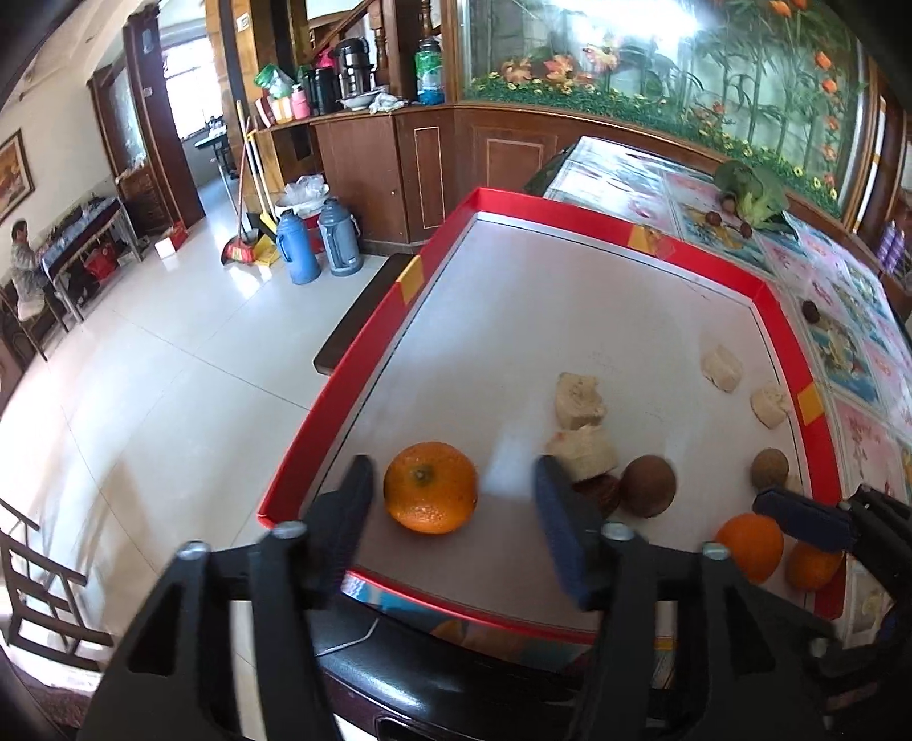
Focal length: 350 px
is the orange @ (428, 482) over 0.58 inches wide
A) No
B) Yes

B)

